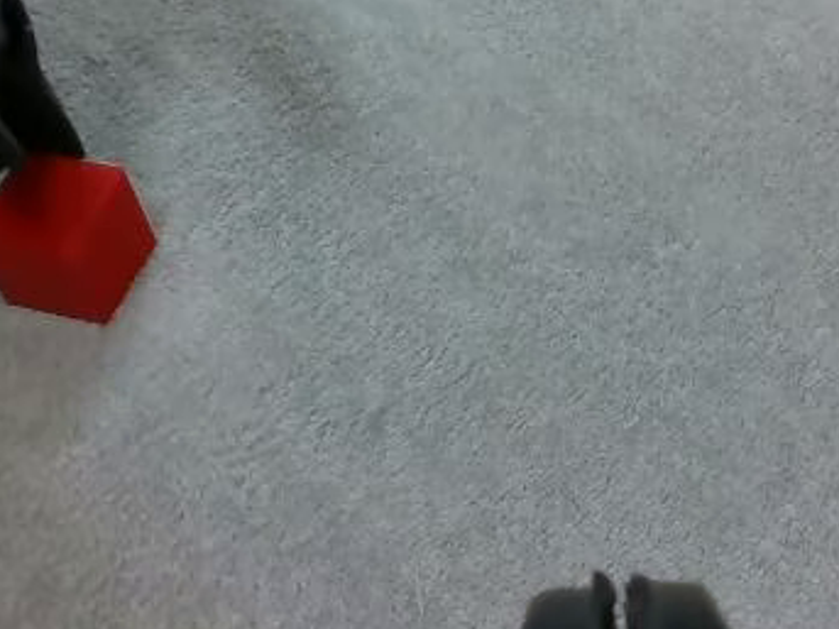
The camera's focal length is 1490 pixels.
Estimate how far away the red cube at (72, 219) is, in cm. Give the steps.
Actual span ≈ 5.7 cm
Edge pixels: (21, 304), (106, 164)
Span in the image = √((106 - 21)² + (304 - 164)²) = 164 px
Depth = focal length × actual span / span in the image = 1490 × 5.7 / 164 = 51.8 cm
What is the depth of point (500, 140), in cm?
55.3
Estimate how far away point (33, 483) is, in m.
0.48
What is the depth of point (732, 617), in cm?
42.7
